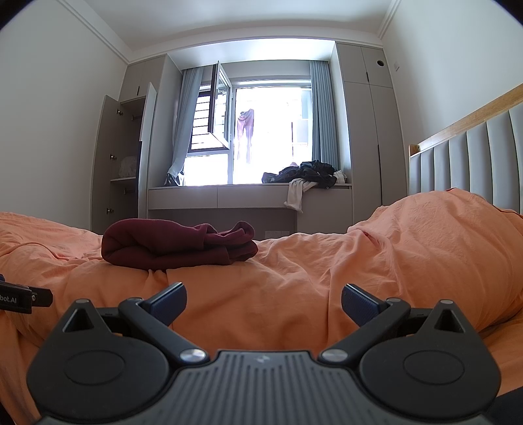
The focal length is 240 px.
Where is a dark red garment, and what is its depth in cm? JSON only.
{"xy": [144, 244], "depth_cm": 32.0}
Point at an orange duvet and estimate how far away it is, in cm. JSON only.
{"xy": [425, 248], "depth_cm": 31.8}
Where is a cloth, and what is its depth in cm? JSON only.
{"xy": [298, 186], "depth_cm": 190.1}
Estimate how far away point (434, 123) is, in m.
1.349
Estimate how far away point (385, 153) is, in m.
1.908
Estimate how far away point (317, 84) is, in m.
2.381
